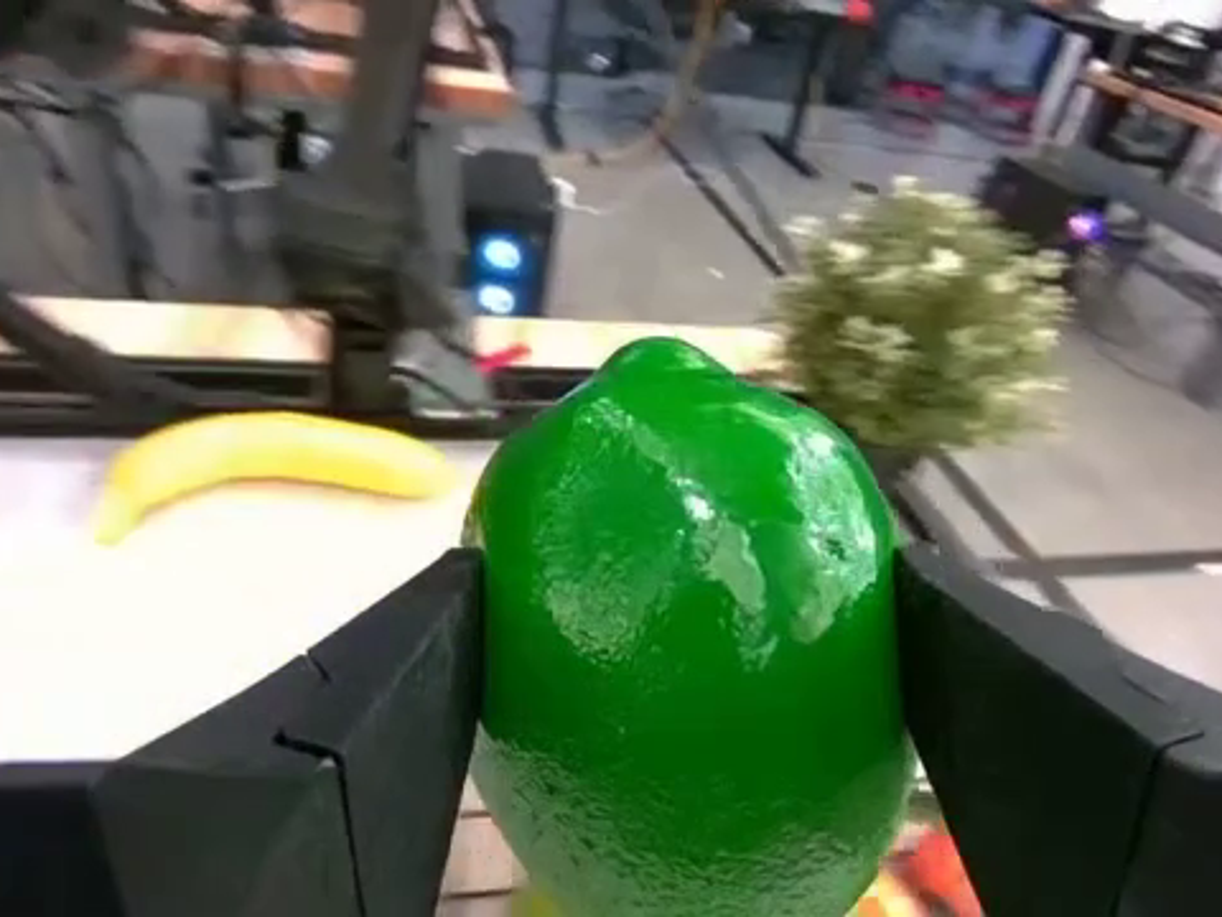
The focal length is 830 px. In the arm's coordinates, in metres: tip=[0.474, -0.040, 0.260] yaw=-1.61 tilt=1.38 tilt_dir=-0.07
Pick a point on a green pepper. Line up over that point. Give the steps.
Green pepper: pixel (693, 762)
Where the gripper would land: (709, 592)
Error right in the picture ≈ -0.003 m
Error up in the picture ≈ -0.024 m
Picture right, in the arm's axes = (cos(yaw), sin(yaw)) = (cos(-1.61), sin(-1.61)) = (-0.039, -0.999)
Picture up, in the arm's axes = (-sin(yaw), cos(yaw)) = (0.999, -0.039)
Move = error right × picture right + error up × picture up = -0.003 × (-0.039, -0.999) + (-0.024) × (0.999, -0.039) = (-0.024, 0.004) m
Goal = tip + move = (0.474, -0.040) + (-0.024, 0.004) = (0.450, -0.036) m
Distance to move = √((-0.024)² + 0.004²) = 0.024 m
Already lined up (within 0.02 m)? 0.024 ≥ 0.02, so no
